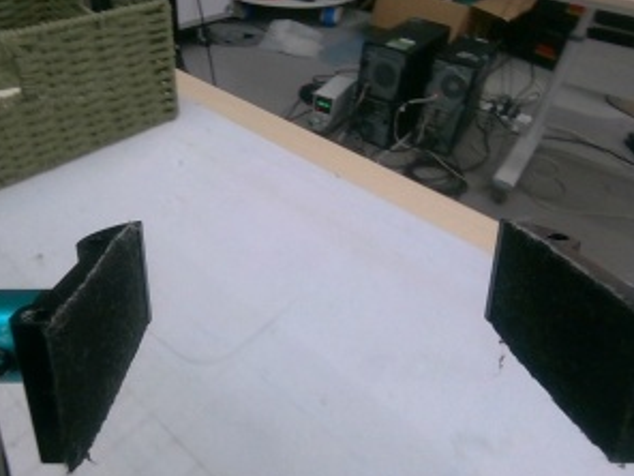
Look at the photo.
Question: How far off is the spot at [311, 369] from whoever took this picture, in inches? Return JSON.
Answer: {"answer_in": 11.3}

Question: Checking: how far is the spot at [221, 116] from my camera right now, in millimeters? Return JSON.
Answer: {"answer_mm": 504}

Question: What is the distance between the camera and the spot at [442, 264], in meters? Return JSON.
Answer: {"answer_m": 0.371}

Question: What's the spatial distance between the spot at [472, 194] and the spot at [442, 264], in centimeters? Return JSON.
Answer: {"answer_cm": 133.6}

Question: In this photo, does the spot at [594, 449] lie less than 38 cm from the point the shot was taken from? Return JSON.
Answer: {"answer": true}

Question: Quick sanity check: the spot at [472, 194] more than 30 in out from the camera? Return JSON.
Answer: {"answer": true}

